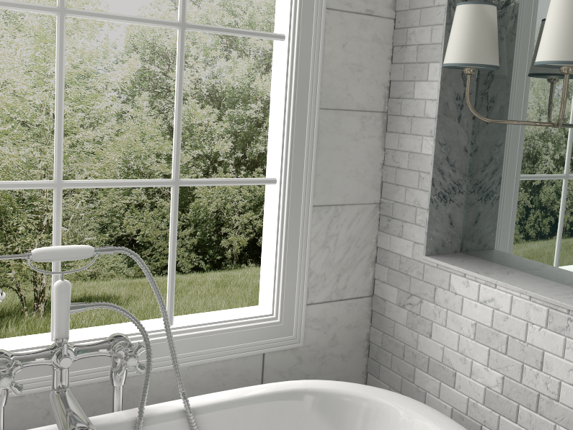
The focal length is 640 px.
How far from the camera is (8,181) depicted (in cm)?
187

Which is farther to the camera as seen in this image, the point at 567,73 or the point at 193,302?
the point at 193,302

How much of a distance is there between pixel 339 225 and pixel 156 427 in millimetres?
1011

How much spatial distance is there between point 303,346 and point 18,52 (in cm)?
526

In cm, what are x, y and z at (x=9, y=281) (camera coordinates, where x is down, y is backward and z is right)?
(71, -680, -293)

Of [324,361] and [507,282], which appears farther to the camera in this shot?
[324,361]

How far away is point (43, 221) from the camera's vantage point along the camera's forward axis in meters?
6.86

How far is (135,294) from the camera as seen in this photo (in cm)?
756

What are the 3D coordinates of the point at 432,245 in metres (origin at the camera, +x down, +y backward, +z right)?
(0.11, -2.38, 0.54)

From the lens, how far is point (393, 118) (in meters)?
2.48

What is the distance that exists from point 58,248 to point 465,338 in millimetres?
1367

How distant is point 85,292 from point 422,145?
5736 mm

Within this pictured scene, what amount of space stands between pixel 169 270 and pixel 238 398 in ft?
1.59

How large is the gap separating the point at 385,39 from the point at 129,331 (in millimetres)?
1432

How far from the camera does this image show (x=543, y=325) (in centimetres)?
195

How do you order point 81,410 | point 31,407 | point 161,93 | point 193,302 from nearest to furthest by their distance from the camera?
point 81,410 < point 31,407 < point 161,93 < point 193,302

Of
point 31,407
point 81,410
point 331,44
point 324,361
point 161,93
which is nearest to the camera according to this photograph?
point 81,410

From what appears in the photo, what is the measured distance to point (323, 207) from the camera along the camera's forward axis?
244 cm

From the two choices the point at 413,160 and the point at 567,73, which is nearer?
the point at 567,73

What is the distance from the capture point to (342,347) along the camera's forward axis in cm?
261

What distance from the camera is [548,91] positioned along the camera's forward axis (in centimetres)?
210

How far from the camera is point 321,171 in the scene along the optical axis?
2.40 m

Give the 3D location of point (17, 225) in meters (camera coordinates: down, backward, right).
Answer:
(0.10, -6.73, -2.83)
